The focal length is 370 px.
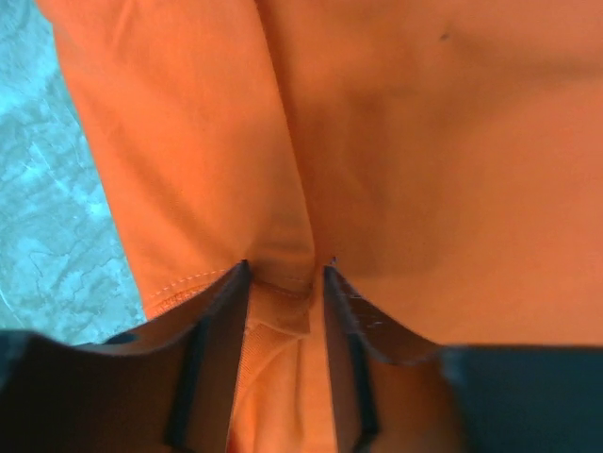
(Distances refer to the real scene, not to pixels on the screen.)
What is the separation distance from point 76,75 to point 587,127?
0.591ft

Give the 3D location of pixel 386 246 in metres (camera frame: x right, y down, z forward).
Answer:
(0.035, 0.007, 0.149)

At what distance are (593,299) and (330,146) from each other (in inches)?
5.17

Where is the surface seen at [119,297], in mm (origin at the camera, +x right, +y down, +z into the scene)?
(-84, 32, 171)

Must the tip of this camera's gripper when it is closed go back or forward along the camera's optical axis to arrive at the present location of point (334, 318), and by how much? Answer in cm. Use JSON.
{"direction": "back", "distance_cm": 5.5}

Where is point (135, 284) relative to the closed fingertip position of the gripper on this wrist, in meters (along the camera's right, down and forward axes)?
(-0.069, 0.008, 0.018)

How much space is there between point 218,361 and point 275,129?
7.8 cm

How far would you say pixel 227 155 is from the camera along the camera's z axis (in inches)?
5.24

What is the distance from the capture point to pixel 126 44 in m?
0.121

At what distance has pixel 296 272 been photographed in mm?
149

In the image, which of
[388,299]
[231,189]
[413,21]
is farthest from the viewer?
[388,299]

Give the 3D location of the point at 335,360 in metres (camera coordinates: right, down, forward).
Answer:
(0.009, 0.033, 0.094)

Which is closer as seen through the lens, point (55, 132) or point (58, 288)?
point (55, 132)

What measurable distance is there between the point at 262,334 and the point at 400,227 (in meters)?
0.072

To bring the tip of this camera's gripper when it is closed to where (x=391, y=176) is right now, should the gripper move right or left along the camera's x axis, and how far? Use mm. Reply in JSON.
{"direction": "right", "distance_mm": 40}

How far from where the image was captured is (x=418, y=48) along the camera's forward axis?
0.120 metres

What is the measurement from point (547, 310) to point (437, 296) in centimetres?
5.0

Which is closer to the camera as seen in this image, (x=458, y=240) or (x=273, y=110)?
(x=273, y=110)

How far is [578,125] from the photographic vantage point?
5.06 inches

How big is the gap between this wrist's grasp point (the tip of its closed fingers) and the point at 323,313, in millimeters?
24

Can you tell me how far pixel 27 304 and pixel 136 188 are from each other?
0.093 m

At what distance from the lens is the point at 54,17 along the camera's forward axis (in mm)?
122

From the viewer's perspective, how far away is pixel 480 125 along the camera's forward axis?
129mm

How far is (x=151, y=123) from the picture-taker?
0.429 feet

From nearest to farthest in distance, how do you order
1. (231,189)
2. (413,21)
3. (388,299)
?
(413,21) → (231,189) → (388,299)

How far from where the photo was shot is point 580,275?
0.498ft

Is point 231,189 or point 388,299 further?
point 388,299
